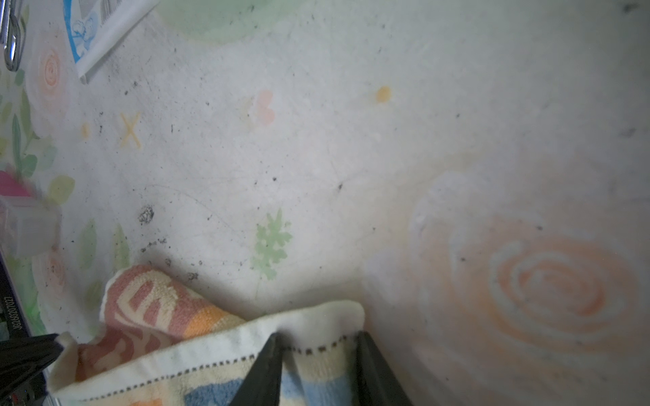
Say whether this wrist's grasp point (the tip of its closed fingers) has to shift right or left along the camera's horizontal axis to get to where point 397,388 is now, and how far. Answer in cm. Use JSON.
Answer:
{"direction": "right", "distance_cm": 2.3}

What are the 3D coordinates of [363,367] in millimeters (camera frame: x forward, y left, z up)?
(77, -15, -48)

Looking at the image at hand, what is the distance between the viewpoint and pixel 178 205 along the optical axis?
0.146 m

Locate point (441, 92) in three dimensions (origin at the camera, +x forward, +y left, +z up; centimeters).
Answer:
(8.4, -4.6, 4.2)

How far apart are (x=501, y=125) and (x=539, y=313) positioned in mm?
61

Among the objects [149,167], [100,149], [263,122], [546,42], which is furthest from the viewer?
[100,149]

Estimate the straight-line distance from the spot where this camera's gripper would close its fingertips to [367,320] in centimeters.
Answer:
2.4

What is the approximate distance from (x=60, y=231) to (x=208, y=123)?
0.211 meters

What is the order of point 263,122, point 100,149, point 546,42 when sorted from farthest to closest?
point 100,149
point 263,122
point 546,42

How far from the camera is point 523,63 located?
0.245 ft

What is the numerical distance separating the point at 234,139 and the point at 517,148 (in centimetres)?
12.5

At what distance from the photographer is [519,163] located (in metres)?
0.076

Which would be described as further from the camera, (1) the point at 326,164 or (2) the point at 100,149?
(2) the point at 100,149

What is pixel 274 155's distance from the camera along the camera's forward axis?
11.5 centimetres

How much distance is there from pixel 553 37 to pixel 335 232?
0.095 m

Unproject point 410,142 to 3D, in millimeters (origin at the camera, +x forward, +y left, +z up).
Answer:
(89, -36, 26)

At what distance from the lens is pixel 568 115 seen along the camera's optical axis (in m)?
0.071

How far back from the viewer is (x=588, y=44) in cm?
6.9

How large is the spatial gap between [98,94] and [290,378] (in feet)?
0.779

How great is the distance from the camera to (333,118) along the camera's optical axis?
10.2cm

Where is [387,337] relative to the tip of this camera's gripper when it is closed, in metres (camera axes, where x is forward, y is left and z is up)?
(0.002, -0.030, 0.002)

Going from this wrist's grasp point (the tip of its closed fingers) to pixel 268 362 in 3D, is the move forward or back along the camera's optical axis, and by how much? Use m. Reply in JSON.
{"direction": "back", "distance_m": 0.020}

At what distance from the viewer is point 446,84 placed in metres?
0.084

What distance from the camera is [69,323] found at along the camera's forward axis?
0.713ft

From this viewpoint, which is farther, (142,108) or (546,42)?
(142,108)

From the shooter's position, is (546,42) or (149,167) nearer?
(546,42)

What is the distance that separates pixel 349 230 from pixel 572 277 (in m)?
0.074
